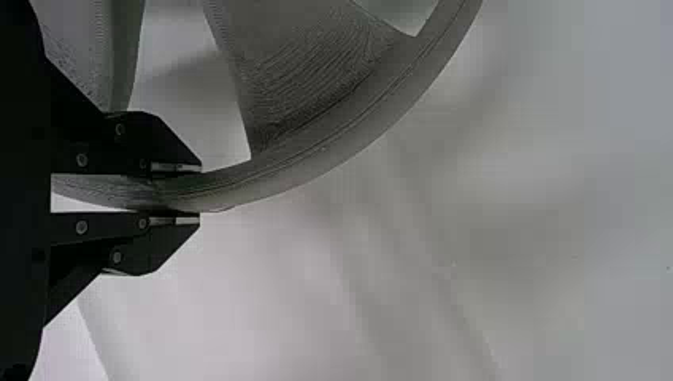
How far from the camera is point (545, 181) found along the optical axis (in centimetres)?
24.4

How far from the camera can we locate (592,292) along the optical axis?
240mm

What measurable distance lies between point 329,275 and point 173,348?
0.410 ft

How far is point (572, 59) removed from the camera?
0.247 m

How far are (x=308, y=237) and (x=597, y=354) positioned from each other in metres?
0.220

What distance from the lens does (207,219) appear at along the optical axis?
0.250 metres

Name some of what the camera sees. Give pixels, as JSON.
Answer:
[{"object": "wheel", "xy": [318, 159]}]

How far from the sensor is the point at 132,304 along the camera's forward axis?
24.8 centimetres

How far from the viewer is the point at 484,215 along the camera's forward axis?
24.5cm

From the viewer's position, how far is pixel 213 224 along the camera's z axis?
0.249m

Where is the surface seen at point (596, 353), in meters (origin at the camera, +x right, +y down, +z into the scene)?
(0.182, 0.113, 0.239)

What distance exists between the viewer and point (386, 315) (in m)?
0.245

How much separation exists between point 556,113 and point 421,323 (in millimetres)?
180

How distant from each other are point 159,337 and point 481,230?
0.245 meters

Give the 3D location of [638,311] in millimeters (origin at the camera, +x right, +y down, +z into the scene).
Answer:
(211, 83, 238)
